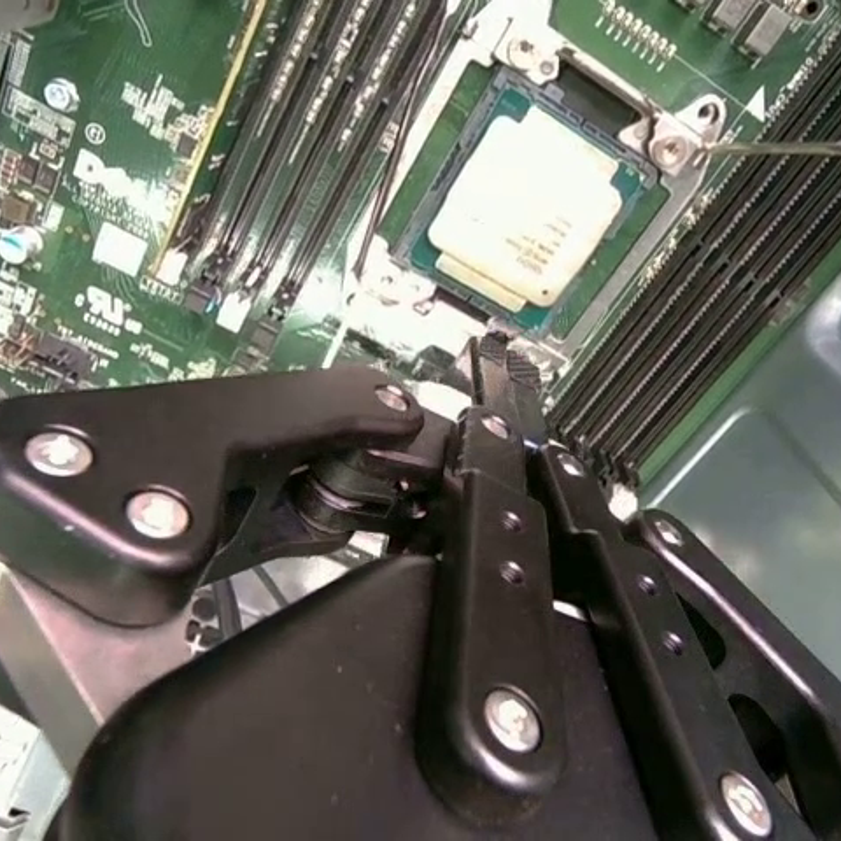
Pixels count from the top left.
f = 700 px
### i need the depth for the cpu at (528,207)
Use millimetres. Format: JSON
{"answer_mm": 187}

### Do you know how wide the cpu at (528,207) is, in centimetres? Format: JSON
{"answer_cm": 4.2}

